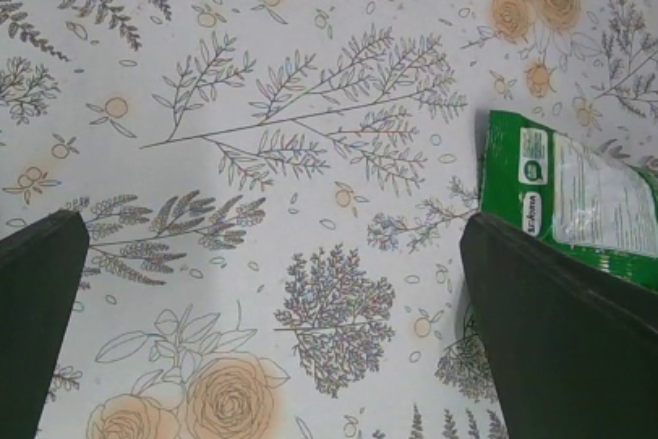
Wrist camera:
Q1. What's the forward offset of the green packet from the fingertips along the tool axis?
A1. approx. 0.089m

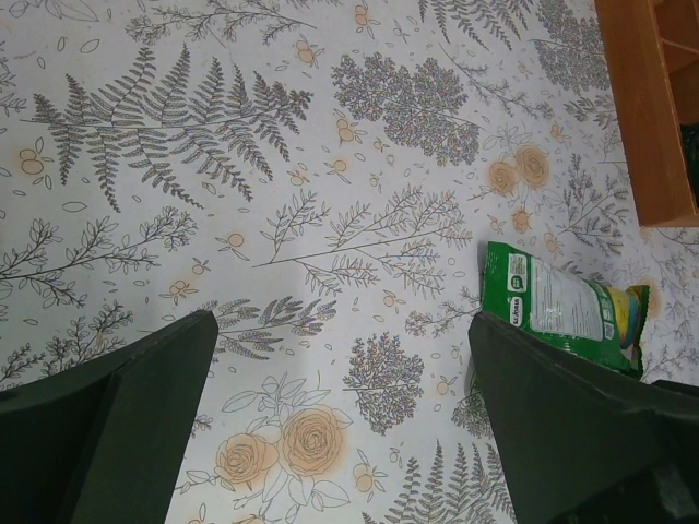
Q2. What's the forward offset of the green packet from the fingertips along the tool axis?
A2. approx. 0.089m

